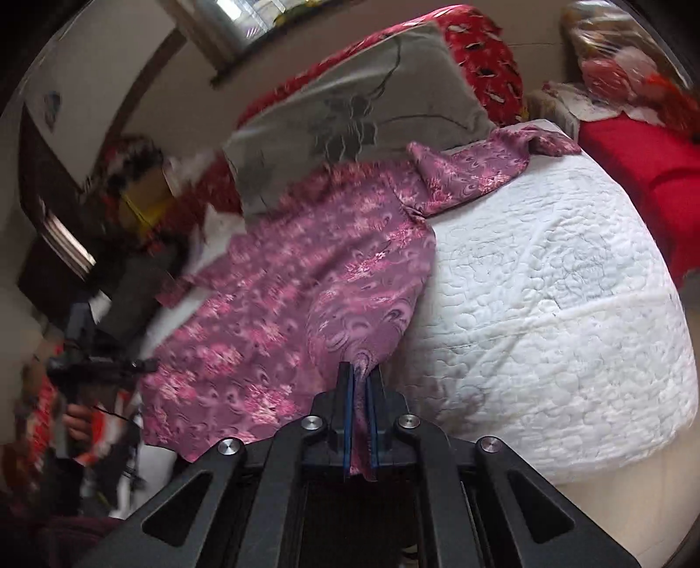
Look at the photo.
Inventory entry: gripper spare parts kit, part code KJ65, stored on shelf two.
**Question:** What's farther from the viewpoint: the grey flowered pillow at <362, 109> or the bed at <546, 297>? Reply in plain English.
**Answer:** The more distant is the grey flowered pillow.

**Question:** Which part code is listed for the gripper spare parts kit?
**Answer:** The listed part code is KJ65.

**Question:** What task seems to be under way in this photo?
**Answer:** Someone seems to be using grippers to spread out or fold a piece of clothing.

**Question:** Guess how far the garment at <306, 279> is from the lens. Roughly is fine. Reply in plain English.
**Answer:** It's about 38 centimetres away.

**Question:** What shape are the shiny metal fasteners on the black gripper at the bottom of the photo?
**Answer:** The fasteners are round.

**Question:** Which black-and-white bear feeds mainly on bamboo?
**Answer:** The giant panda

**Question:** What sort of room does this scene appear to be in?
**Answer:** It appears to be a bedroom or similar living space in a home.

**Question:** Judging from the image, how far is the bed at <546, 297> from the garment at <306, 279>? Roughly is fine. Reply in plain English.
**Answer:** Straight line: 31 centimetres.

